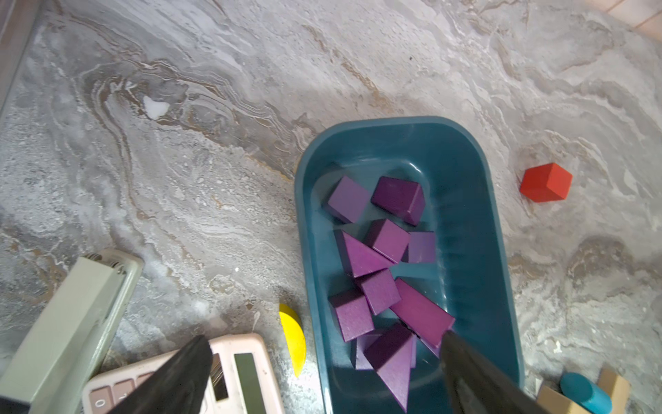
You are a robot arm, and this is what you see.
<question>How far am I from the yellow half-disc at x=290, y=321, measured at the fingertips?</question>
<answer>10.7 cm</answer>
